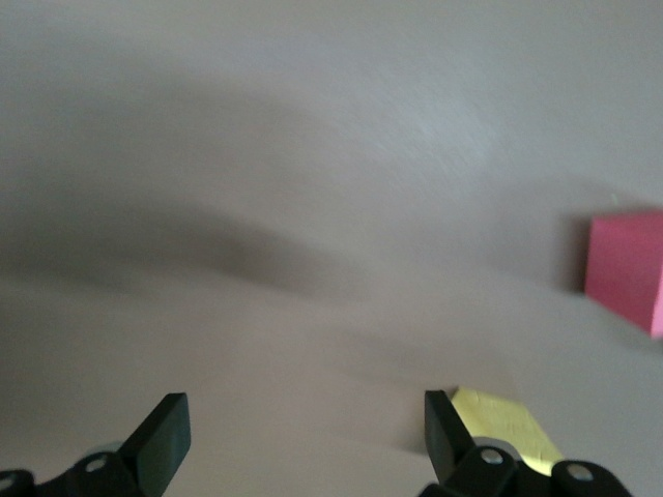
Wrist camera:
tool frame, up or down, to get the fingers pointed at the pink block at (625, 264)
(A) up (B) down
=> A
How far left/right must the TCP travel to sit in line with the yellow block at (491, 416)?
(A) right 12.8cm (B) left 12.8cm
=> A
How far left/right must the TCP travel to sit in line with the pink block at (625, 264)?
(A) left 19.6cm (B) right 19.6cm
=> B
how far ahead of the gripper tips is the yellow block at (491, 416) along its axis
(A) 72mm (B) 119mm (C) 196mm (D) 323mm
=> B
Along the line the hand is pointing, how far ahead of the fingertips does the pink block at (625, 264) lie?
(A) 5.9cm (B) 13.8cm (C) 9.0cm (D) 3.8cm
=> C
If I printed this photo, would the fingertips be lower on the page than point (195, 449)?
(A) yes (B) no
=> B
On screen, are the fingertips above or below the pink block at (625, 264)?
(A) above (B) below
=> B
